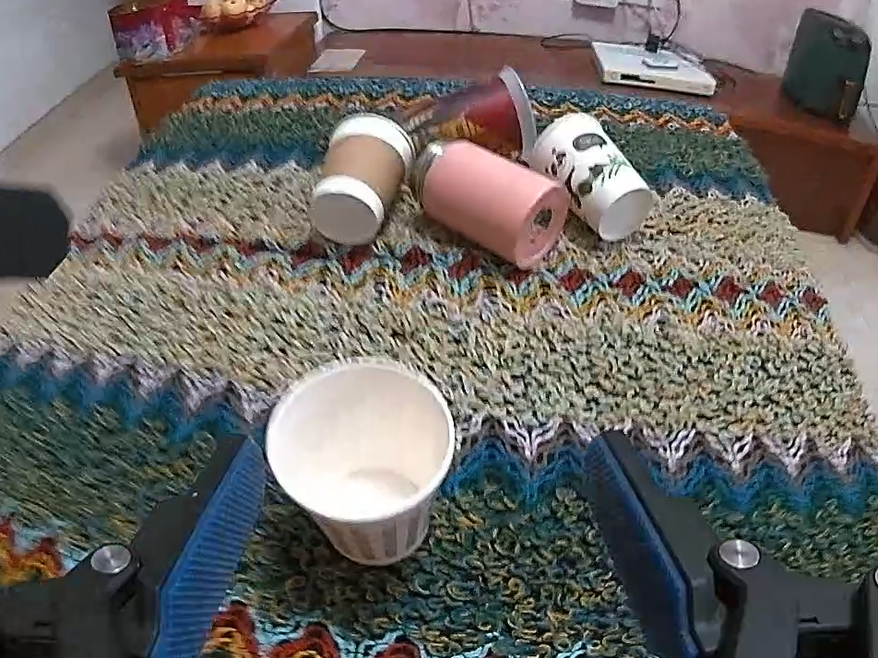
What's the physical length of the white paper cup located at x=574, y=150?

Best guess, 4.1 in.

